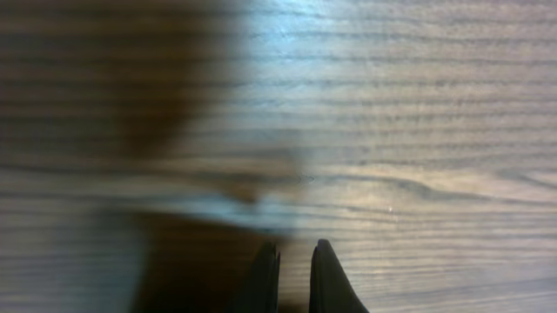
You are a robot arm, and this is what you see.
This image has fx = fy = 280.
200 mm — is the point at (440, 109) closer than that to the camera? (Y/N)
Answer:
Y.
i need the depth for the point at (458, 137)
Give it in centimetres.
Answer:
Roughly 11.7 cm.
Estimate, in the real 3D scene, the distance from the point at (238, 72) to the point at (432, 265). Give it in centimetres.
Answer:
Roughly 14.0 cm.
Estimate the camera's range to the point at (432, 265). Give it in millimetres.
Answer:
Roughly 148 mm.
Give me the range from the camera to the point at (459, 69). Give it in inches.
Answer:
Roughly 4.1 in.
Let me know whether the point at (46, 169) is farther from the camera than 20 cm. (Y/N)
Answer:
N.
